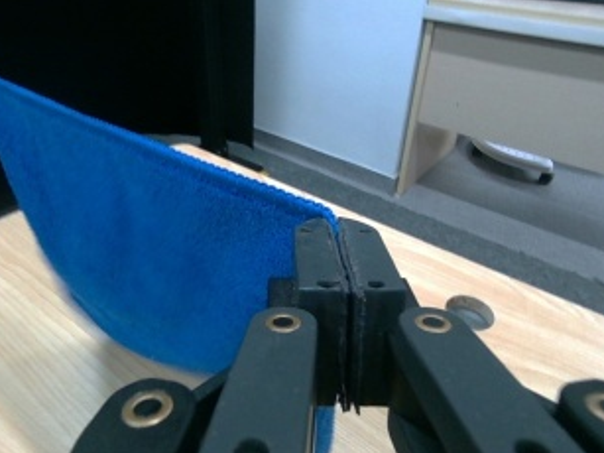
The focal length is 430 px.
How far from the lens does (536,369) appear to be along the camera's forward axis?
398mm

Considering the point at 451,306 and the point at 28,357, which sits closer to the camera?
the point at 28,357

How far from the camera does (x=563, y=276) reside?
1.37 metres

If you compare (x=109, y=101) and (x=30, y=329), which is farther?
(x=109, y=101)

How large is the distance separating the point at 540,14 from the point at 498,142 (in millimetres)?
395

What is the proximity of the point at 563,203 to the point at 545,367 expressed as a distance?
1.56 m

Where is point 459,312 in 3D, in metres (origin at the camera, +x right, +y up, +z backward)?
(0.166, -0.091, -0.454)

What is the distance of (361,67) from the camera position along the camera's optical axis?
5.237ft

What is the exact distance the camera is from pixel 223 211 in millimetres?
149

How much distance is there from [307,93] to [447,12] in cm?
64.1

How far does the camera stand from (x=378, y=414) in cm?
35.5

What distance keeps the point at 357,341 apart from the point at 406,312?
0.037 ft

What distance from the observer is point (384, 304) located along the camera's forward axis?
75 mm

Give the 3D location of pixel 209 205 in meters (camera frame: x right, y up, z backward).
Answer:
(-0.034, 0.008, -0.155)

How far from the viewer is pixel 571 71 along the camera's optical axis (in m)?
1.23

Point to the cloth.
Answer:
[144, 247]

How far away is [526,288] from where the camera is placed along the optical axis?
0.49m

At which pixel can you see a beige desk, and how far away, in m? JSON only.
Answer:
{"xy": [567, 69], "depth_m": 1.233}

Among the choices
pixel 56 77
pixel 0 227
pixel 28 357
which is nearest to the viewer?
pixel 28 357
